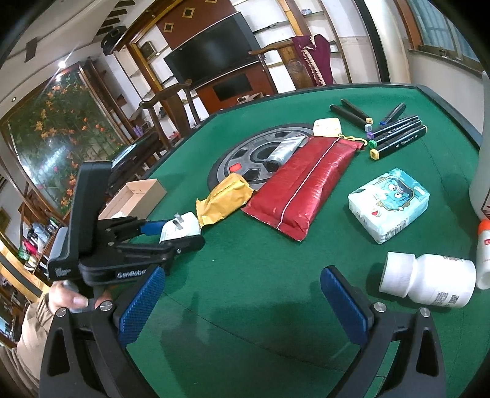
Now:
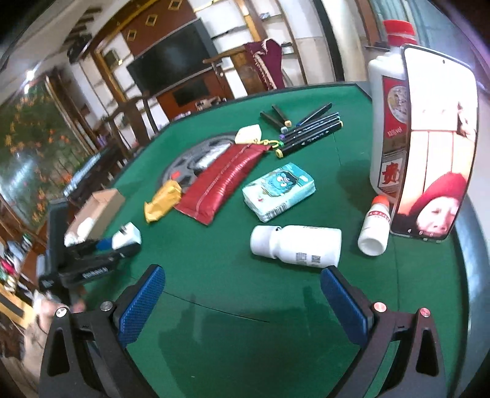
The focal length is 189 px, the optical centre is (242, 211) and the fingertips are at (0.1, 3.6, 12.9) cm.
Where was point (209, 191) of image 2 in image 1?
[297, 192]
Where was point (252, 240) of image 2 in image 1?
[387, 274]
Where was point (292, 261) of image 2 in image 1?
[427, 301]
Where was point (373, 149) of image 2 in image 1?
[480, 165]
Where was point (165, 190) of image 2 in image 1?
[229, 186]
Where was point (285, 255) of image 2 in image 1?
[424, 294]
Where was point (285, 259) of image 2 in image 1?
[419, 299]
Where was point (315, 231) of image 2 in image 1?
[456, 264]
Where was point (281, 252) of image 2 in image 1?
[421, 291]
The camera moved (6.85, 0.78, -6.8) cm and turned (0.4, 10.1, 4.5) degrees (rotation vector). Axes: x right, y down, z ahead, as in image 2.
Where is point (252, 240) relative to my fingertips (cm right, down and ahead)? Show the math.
Match in image 1: (387, 274)
Lens distortion: too large to triangulate
Depth by eye ≈ 17.2 cm
Right of the camera = (x - centre x) × depth / focal length = (252 - 242) × 17.2 / 189 = 0.9 cm
Down from the camera = (y - centre y) × depth / focal length = (240 - 211) × 17.2 / 189 = 2.6 cm
Offset = (right, down, depth) - fingertips = (0.9, 2.6, 17.2) - (0.1, 3.6, 12.9) = (0.8, -1.0, 4.3) cm
Between the fingers? no
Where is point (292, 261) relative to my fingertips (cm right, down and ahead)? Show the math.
Match in image 1: (427, 301)
Lens distortion: too large to triangulate
Depth by eye ≈ 15.3 cm
Right of the camera ≈ 4.3 cm
Down from the camera ≈ 4.2 cm
Offset = (right, down, depth) - fingertips = (4.3, 4.2, 15.3) - (0.1, 3.6, 12.9) = (4.2, 0.6, 2.4) cm
Between the fingers? no
